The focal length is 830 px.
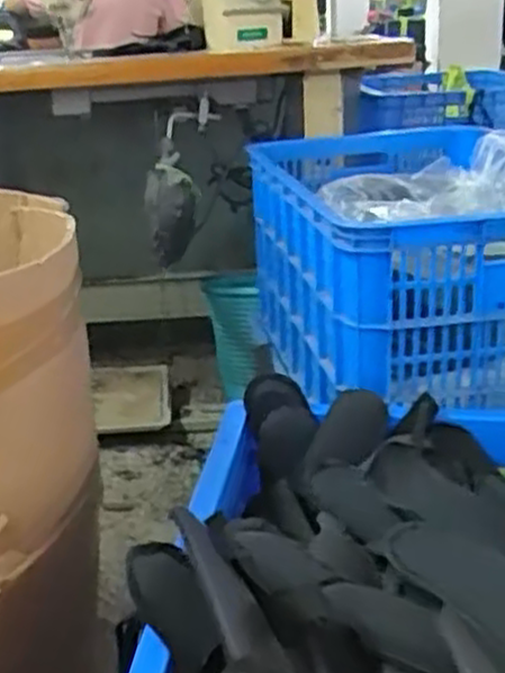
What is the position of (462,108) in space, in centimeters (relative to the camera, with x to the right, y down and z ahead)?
(47.3, -51.4, 186.7)

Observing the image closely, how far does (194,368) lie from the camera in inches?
73.29

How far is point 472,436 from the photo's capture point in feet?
2.88

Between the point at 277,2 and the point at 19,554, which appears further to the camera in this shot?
the point at 277,2

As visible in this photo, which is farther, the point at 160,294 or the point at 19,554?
the point at 160,294

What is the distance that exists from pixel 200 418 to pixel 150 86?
66.7cm

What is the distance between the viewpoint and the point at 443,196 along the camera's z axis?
1085 mm

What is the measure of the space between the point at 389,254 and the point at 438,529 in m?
0.29

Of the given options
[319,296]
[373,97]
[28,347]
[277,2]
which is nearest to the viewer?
[28,347]

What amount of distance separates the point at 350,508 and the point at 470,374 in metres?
0.27

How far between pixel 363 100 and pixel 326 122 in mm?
506

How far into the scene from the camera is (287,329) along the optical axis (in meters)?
1.25

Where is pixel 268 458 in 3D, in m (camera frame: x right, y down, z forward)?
(0.015, 0.124, 0.874)

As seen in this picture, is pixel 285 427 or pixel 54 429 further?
pixel 285 427

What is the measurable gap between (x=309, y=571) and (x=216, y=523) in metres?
0.08

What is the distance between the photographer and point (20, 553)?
725 millimetres

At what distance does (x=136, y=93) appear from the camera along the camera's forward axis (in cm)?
143.5

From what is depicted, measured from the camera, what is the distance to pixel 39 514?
731mm

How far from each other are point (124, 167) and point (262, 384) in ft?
3.28

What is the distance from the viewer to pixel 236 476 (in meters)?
0.90

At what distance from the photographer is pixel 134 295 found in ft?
6.00

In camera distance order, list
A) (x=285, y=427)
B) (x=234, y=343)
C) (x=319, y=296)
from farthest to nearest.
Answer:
(x=234, y=343) > (x=319, y=296) > (x=285, y=427)

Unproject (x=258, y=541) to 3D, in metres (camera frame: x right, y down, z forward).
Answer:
(0.003, 0.163, 0.688)
